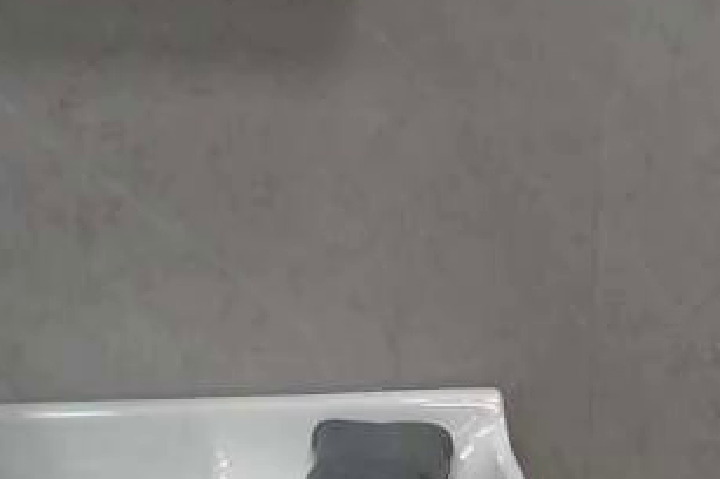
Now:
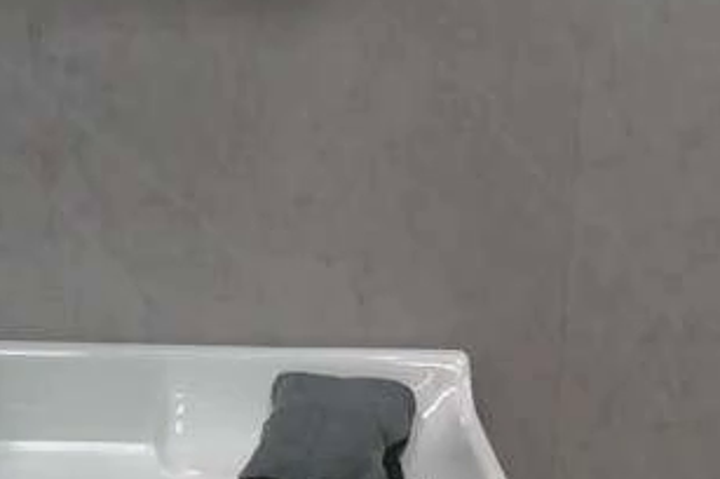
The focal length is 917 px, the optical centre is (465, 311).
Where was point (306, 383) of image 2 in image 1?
[344, 432]
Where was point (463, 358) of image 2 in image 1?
[496, 395]
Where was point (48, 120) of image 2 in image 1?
[82, 188]
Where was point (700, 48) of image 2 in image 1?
[715, 78]
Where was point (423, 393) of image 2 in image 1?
[460, 434]
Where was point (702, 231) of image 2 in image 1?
out of view
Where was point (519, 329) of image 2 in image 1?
[550, 364]
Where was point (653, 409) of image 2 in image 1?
[685, 434]
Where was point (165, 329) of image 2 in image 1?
[205, 383]
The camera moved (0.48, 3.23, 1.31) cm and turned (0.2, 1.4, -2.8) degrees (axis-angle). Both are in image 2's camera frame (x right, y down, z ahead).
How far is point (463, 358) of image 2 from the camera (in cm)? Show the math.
Match in image 1: (496, 395)
Lens distortion: small
Without the rotation = (496, 395) rotated by (-0.2, -1.4, 2.8) degrees = (469, 399)
Shift in y = 399 - 358 = 41 px
Pixels from centre = 399 - 311 = 88 px
Depth = (focal length × move down - pixels from centre × move ahead) / shift = (917 × 3.23 - 88 × 1.31) / 41 = (2961.91 - 115.28) / 41 = 2846.63 / 41 = 69.4 cm
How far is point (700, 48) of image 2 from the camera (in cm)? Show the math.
Match in image 1: (715, 78)
Lens distortion: small
Without the rotation = (715, 78) rotated by (-0.2, -1.4, 2.8) degrees = (702, 95)
Shift in y = 95 - 48 = 47 px
Pixels from centre = 95 - 311 = -216 px
Depth = (focal length × move down - pixels from centre × move ahead) / shift = (917 × 3.23 - (-216) × 1.31) / 47 = (2961.91 - (-282.96)) / 47 = 3244.87 / 47 = 69.0 cm
